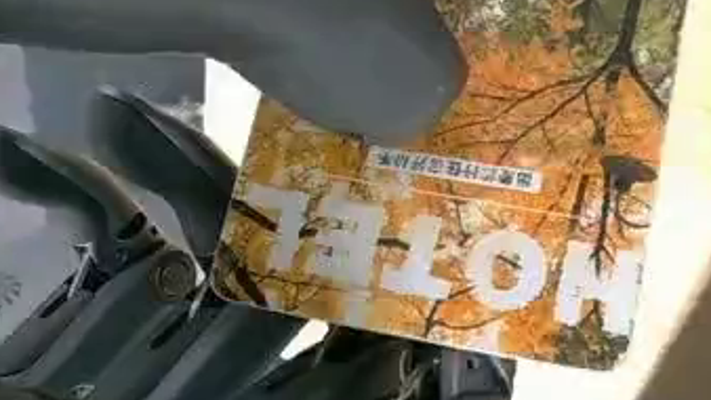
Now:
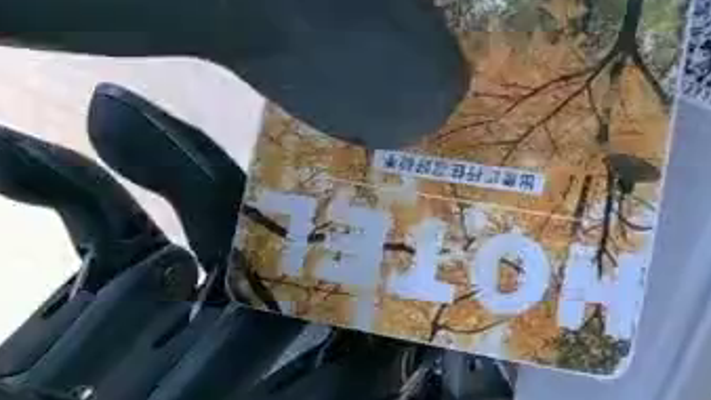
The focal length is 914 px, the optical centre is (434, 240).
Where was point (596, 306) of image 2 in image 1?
moved
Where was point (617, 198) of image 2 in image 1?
moved
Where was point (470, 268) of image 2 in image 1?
moved
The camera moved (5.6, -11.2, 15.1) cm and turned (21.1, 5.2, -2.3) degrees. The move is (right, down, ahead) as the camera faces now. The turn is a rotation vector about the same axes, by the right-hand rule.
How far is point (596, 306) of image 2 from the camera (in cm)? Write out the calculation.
In image 1: it moved, so can't triangulate
Depth ≈ 11.4 cm
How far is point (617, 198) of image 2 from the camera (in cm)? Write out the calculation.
In image 1: it moved, so can't triangulate
Depth ≈ 11.4 cm
